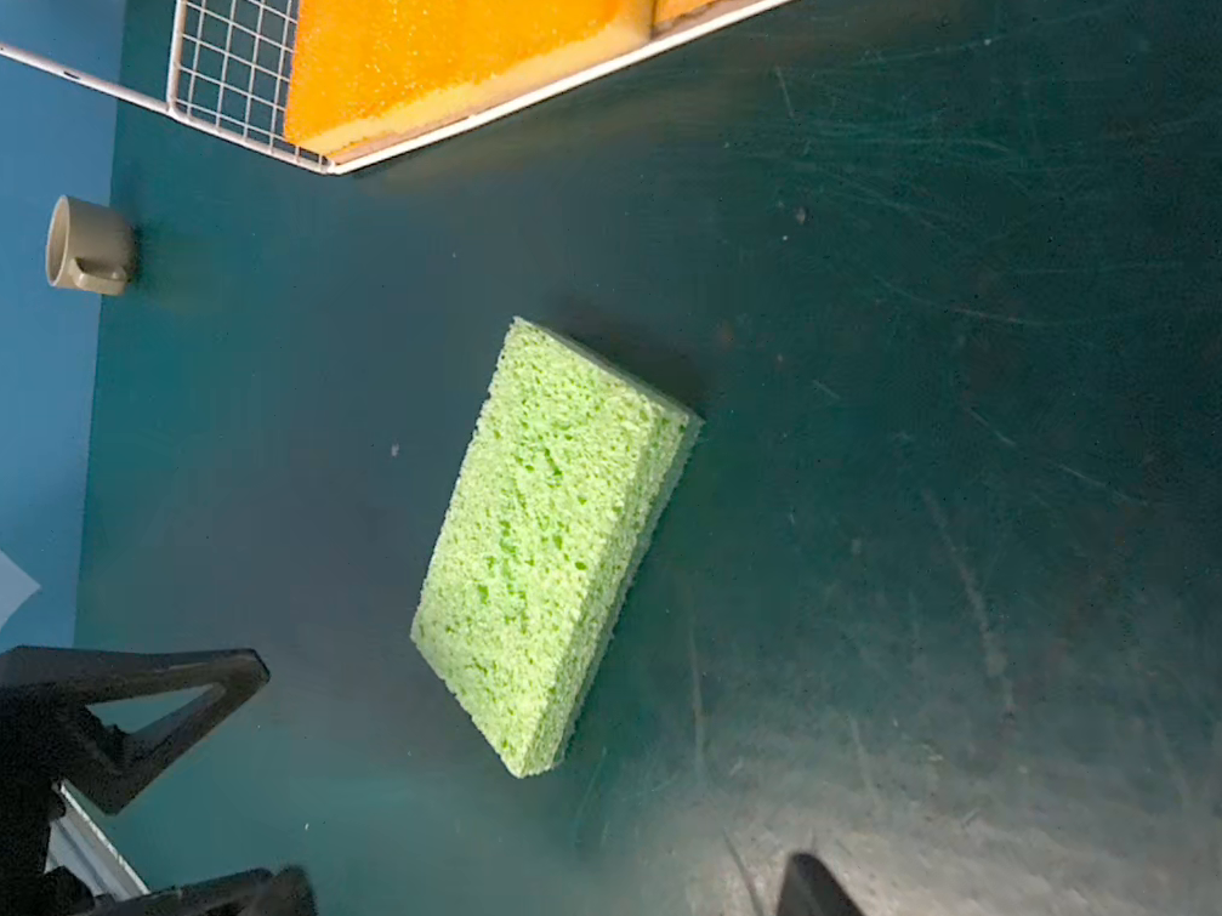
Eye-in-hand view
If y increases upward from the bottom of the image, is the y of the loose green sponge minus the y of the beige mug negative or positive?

negative

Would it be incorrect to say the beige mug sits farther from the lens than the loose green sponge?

no

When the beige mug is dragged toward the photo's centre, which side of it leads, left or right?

right

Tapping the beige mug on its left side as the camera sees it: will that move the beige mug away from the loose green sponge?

no

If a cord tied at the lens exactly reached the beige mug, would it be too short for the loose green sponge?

no

